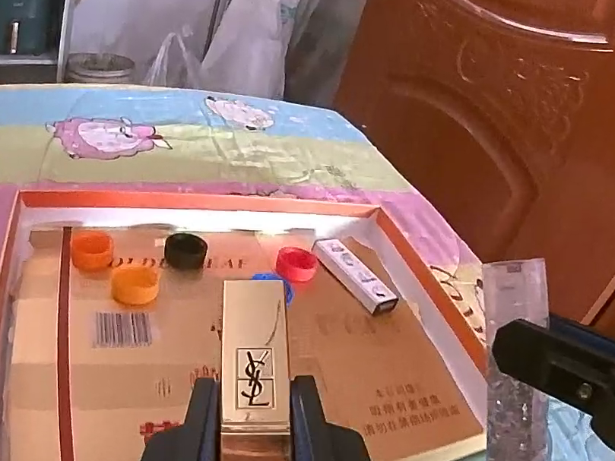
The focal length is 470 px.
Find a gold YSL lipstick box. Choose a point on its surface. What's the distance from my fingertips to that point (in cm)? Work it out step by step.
Where the fingertips would meet: pixel (256, 392), depth ≈ 13.1 cm
Gold YSL lipstick box: pixel (255, 371), depth ≈ 11.7 cm
Forward = object depth − fingertip depth = 11.7 − 13.1 = -1.4 cm
Right of the fingertips ≈ 0.0 cm
Down from the fingertips ≈ -0.9 cm
Distance = √(forward² + right² + down²) = √((-1.4)² + 0.0² + (-0.9)²) = 1.7 cm
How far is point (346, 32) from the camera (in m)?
1.467
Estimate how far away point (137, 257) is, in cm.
31.8
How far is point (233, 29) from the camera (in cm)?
143.0
